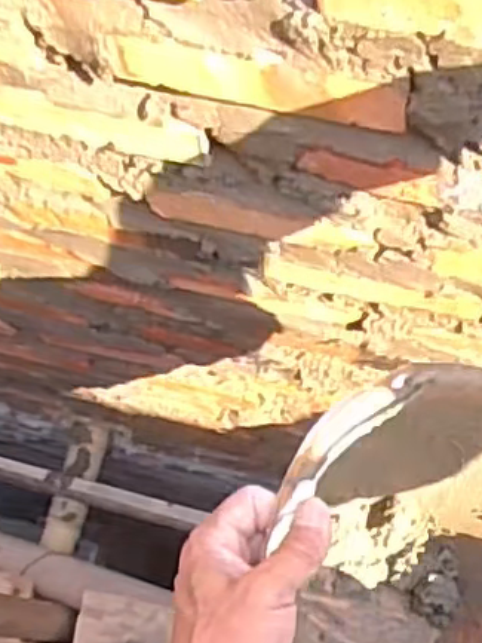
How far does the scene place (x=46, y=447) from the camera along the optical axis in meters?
1.833

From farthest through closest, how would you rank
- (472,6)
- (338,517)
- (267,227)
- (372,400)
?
(267,227) → (338,517) → (372,400) → (472,6)

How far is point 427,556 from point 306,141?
12.26 inches

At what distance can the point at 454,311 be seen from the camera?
0.716 metres

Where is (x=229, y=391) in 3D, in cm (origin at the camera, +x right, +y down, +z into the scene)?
(-1.3, 9.2, 110.9)

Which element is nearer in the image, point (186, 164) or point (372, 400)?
point (372, 400)

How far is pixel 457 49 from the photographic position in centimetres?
45.9

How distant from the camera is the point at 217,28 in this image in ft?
1.671

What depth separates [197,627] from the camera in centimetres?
38.8

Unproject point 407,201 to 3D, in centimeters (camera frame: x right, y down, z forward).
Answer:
(11.6, -8.1, 60.2)

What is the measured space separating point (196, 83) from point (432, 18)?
0.164 m

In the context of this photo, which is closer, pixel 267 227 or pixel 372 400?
pixel 372 400

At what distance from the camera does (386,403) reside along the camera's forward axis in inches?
18.93

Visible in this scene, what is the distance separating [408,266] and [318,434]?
0.829 ft

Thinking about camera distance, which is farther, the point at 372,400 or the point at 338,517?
the point at 338,517

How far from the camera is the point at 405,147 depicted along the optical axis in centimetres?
54.6

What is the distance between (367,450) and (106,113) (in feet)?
0.944

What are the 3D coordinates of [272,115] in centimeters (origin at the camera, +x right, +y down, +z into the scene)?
(2.1, -12.6, 55.9)

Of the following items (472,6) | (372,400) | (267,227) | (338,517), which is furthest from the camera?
(267,227)

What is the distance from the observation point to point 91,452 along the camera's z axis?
151.1cm

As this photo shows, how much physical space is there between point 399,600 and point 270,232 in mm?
302

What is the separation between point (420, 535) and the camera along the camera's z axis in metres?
0.633

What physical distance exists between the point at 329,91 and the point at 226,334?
1.396 feet
